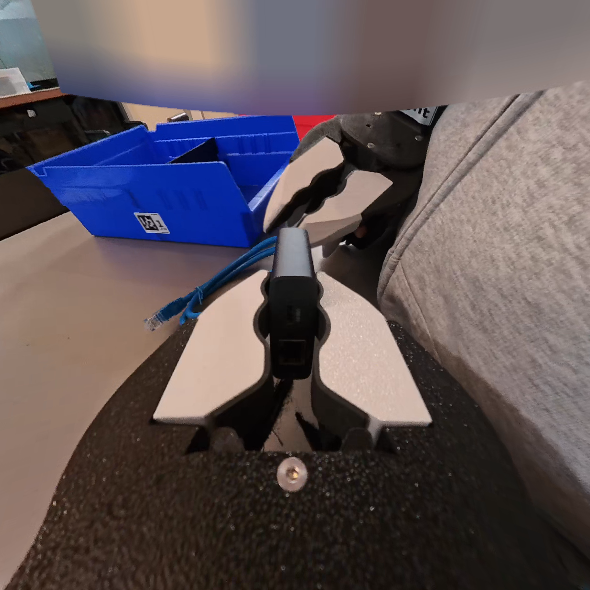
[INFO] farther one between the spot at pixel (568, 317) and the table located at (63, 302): table located at (63, 302)
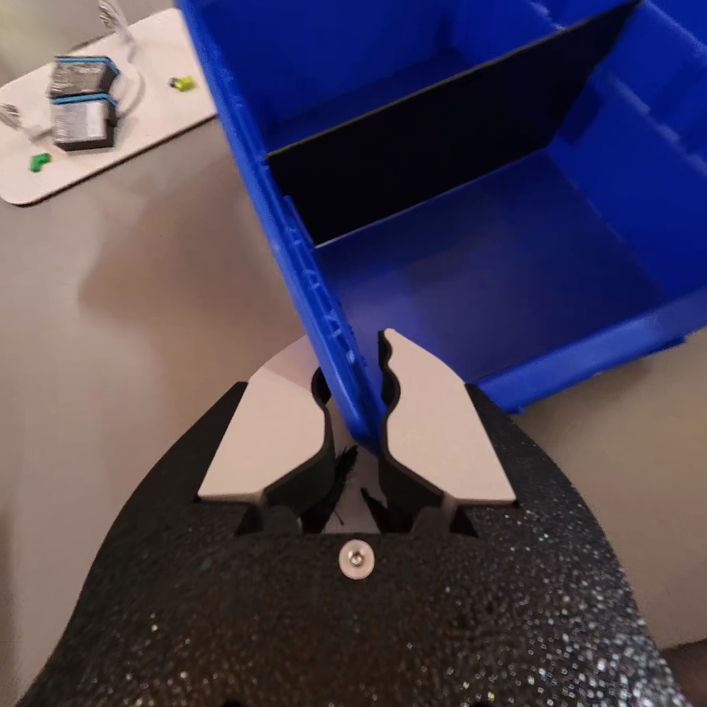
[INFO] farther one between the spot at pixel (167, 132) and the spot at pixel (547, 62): spot at pixel (167, 132)
